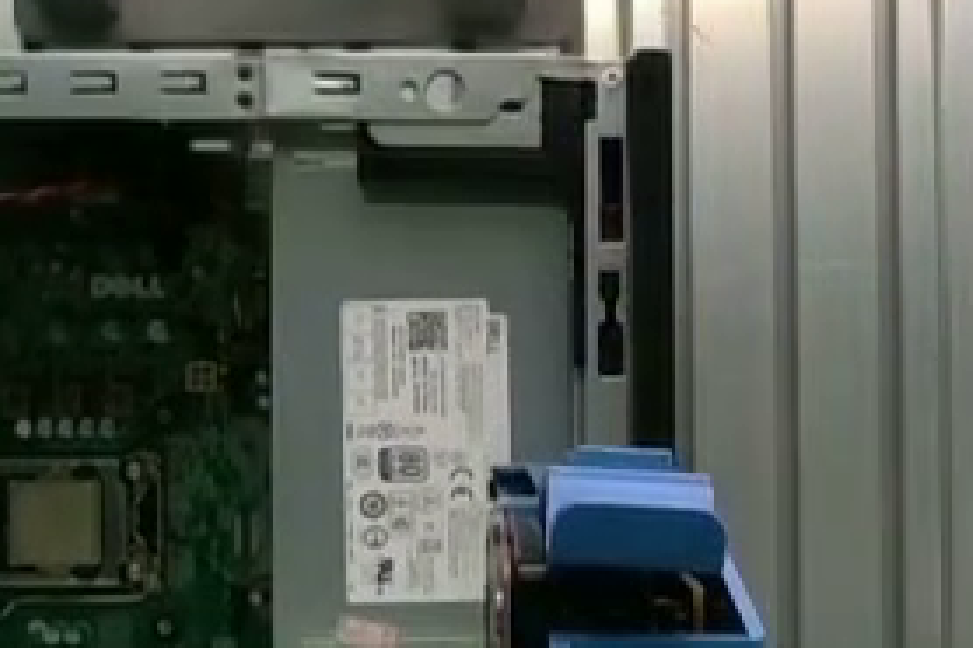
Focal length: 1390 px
To fit around the white label at (421, 362), the fingers should spread 41 mm.
Judging from the image, the white label at (421, 362) is about 76 mm long.
The image puts the white label at (421, 362) at a depth of 355 mm.
